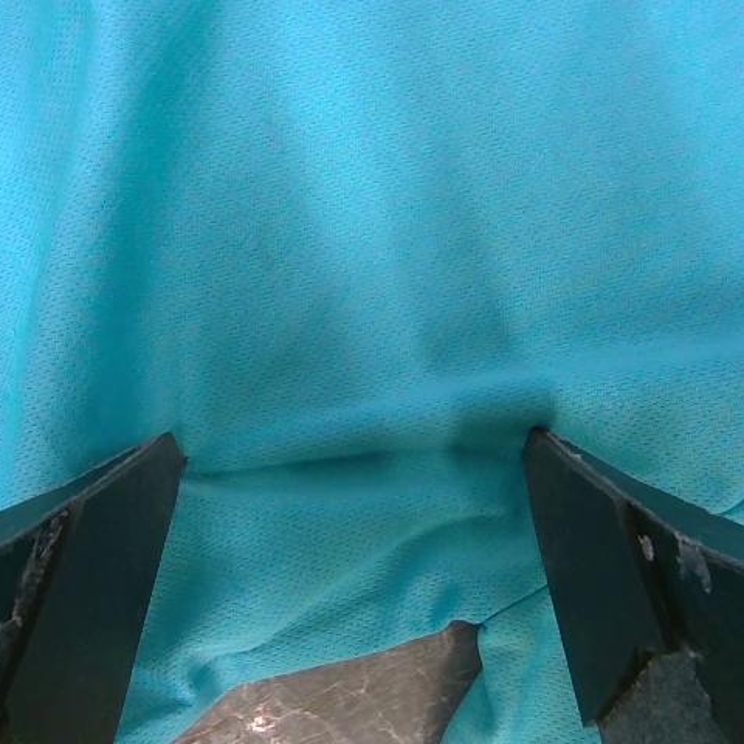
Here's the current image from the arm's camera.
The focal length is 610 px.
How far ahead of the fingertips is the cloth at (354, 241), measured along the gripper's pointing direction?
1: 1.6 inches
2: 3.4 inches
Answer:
1: 1.6 inches
